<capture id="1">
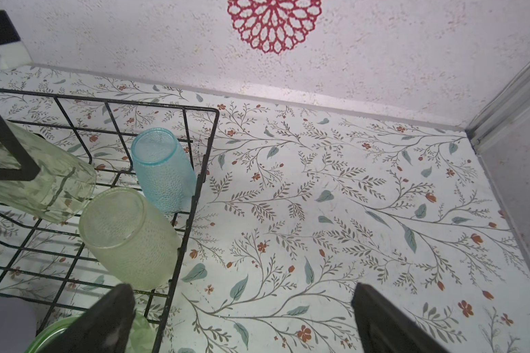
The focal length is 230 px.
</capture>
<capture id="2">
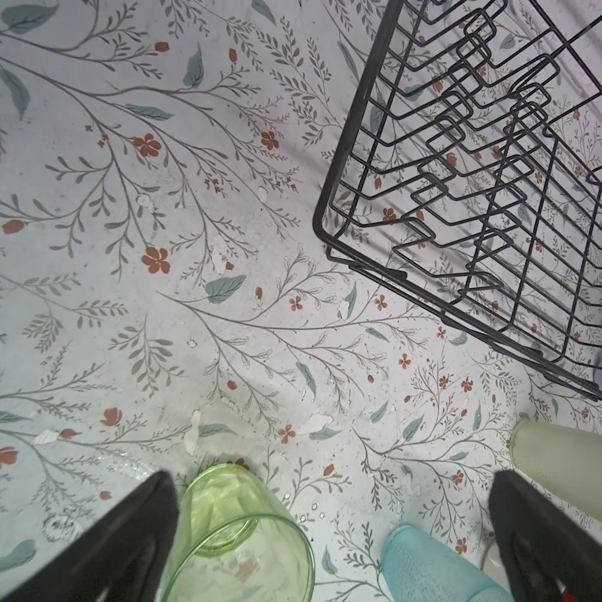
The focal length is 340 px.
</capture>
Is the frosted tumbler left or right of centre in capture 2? right
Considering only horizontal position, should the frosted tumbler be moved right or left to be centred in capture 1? right
